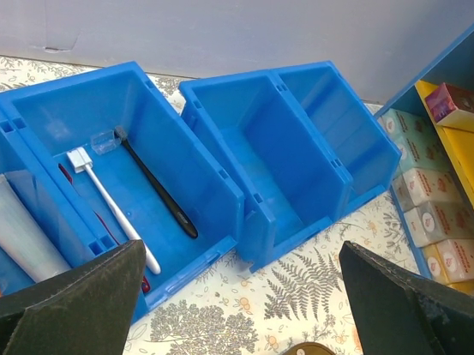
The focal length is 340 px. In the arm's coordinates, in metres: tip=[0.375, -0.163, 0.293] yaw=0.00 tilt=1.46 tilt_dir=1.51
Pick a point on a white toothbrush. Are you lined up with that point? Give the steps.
White toothbrush: at (78, 156)
Spot straight below the gripper: (134, 348)
Gap right in the picture ~ -0.108 m
Gap up in the picture ~ 0.205 m
Picture right, in the arm's axes = (cos(yaw), sin(yaw)) = (cos(0.00), sin(0.00)) = (1.000, 0.000)
Picture up, in the arm's axes = (-sin(yaw), cos(yaw)) = (0.000, 1.000)
Move = gap right * picture right + gap up * picture up = -0.108 * (1.000, 0.000) + 0.205 * (0.000, 1.000) = (-0.108, 0.205) m
New position = tip + move = (0.375, -0.163) + (-0.108, 0.205) = (0.267, 0.042) m
Distance to move = sqrt((-0.108)**2 + 0.205**2) = 0.232 m
Lined up (within 0.02 m)? 0.232 >= 0.02, so no
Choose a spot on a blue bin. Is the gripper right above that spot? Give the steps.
Blue bin: at (57, 115)
Spot straight below the gripper: (134, 348)
Gap right in the picture ~ -0.132 m
Gap up in the picture ~ 0.209 m
Picture right, in the arm's axes = (cos(yaw), sin(yaw)) = (cos(0.00), sin(0.00)) = (1.000, 0.000)
Picture up, in the arm's axes = (-sin(yaw), cos(yaw)) = (0.000, 1.000)
Move = gap right * picture right + gap up * picture up = -0.132 * (1.000, 0.000) + 0.209 * (0.000, 1.000) = (-0.132, 0.209) m
New position = tip + move = (0.375, -0.163) + (-0.132, 0.209) = (0.243, 0.046) m
Distance to move = sqrt((-0.132)**2 + 0.209**2) = 0.247 m
Lined up (within 0.02 m)? 0.247 >= 0.02, so no
